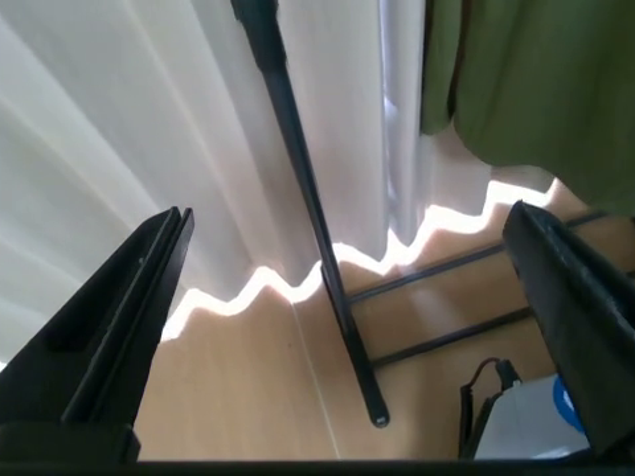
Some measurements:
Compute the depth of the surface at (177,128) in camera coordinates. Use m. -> 0.603 meters
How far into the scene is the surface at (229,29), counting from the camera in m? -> 0.485 meters
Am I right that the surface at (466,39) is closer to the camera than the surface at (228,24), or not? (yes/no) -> No
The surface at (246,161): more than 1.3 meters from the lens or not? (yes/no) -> No
